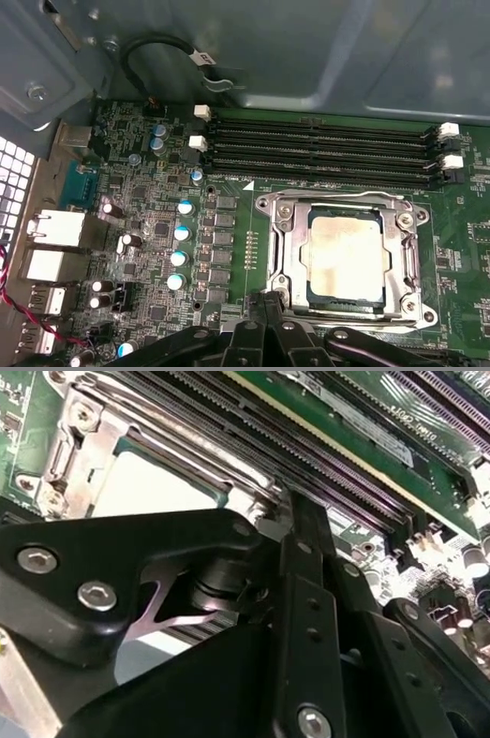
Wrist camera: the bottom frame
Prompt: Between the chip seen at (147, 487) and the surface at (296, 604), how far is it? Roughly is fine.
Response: about 3 in

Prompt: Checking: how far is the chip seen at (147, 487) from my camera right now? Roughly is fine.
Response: about 6 in

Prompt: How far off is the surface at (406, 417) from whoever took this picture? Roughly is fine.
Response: about 5 in

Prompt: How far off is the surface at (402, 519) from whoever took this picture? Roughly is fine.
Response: about 6 in

